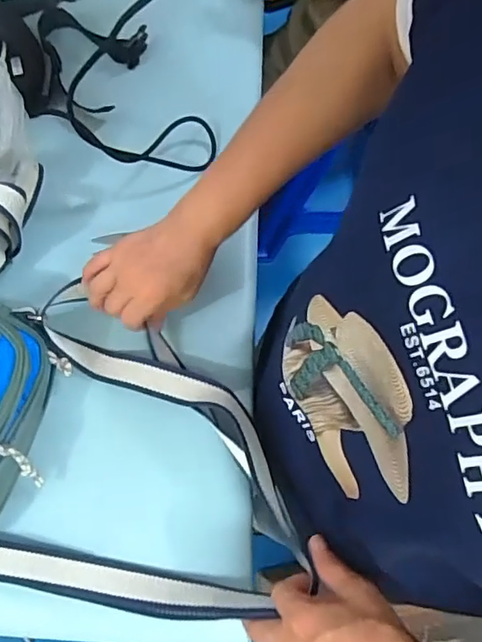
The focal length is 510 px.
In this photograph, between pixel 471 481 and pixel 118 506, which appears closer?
pixel 471 481

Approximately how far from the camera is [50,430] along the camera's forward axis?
1.469 ft

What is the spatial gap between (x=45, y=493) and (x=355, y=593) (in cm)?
26.7

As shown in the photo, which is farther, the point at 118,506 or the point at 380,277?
the point at 118,506

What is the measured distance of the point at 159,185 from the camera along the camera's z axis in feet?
1.802

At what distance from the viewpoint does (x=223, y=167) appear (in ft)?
1.349

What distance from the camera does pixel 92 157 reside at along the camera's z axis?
1.790 ft

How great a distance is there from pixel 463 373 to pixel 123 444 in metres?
0.326

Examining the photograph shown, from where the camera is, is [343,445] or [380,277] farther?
[343,445]

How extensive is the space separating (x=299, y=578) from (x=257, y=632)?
5.0 cm

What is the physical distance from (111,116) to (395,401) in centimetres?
46.9

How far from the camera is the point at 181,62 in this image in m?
0.630

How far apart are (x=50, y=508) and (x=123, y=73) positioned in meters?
0.486

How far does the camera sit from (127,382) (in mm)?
461

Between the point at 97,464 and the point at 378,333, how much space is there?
0.310m

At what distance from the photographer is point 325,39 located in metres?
0.387

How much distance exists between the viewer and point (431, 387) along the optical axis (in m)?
0.234

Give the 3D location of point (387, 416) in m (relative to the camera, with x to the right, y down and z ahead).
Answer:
(0.066, 0.049, 0.265)

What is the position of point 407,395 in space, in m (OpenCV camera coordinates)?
(0.069, 0.035, 0.243)

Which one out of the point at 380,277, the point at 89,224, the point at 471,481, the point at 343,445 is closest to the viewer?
the point at 471,481

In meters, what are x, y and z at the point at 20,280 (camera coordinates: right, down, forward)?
(-0.231, -0.039, 0.494)

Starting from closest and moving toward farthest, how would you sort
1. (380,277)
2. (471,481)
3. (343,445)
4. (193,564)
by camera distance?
(471,481) → (380,277) → (343,445) → (193,564)

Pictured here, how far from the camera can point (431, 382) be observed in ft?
0.768
